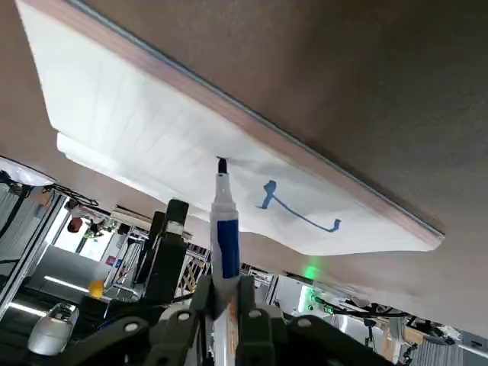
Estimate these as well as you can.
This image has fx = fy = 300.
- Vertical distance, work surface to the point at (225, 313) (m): 0.076
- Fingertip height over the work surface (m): 0.065
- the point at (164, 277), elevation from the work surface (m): 0.084
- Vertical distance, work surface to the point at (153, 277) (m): 0.088
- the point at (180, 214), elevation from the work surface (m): 0.020
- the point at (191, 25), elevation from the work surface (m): 0.000
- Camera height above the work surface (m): 0.058
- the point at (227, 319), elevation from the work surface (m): 0.078
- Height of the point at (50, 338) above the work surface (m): 0.156
